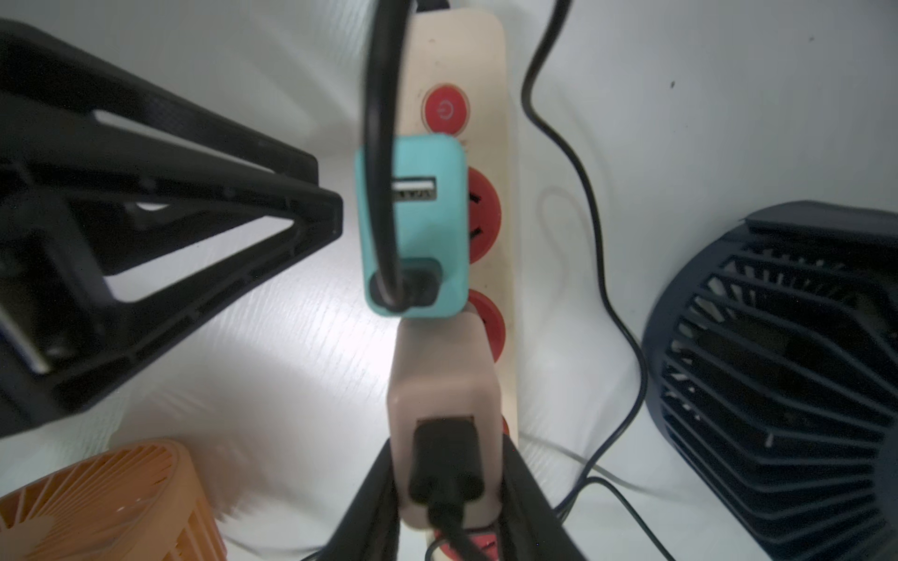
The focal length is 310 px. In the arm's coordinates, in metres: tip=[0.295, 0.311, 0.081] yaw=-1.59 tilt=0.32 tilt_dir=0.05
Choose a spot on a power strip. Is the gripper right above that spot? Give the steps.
Power strip: at (453, 94)
Where the gripper would land: (446, 454)
Gap right in the image ≈ 0.001 m
Gap up in the image ≈ 0.106 m
Image right, in the arm's axes = (cos(yaw), sin(yaw)) = (cos(-1.59), sin(-1.59)) = (-0.019, -1.000)
Image up, in the arm's axes = (-sin(yaw), cos(yaw)) = (1.000, -0.019)
Move = gap right * image right + gap up * image up = 0.001 * (-0.019, -1.000) + 0.106 * (1.000, -0.019) = (0.106, -0.003) m
Goal = tip + move = (0.295, 0.311) + (0.106, -0.003) = (0.401, 0.308) m
Distance to move = sqrt(0.106^2 + (-0.003)^2) = 0.106 m
Lined up (within 0.02 m)? 0.106 >= 0.02, so no
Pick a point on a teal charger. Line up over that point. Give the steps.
Teal charger: at (428, 158)
Where the gripper would land: (446, 454)
Gap right in the image ≈ -0.004 m
Gap up in the image ≈ 0.077 m
Image right, in the arm's axes = (cos(yaw), sin(yaw)) = (cos(-1.59), sin(-1.59)) = (-0.019, -1.000)
Image up, in the arm's axes = (-sin(yaw), cos(yaw)) = (1.000, -0.019)
Move = gap right * image right + gap up * image up = -0.004 * (-0.019, -1.000) + 0.077 * (1.000, -0.019) = (0.077, 0.003) m
Goal = tip + move = (0.295, 0.311) + (0.077, 0.003) = (0.372, 0.314) m
Distance to move = sqrt(0.077^2 + 0.003^2) = 0.077 m
Lined up already (within 0.02 m)? 0.077 >= 0.02, so no
